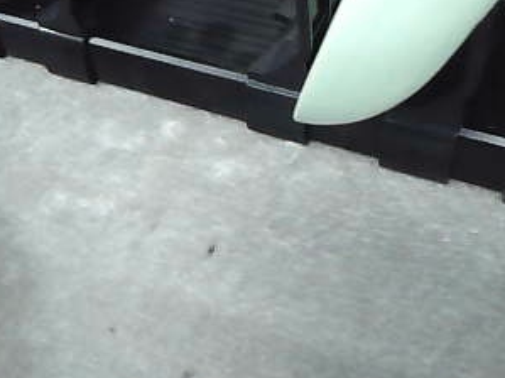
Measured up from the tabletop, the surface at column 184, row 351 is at 0.000 meters.
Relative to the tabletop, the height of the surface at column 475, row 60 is 0.054 meters.
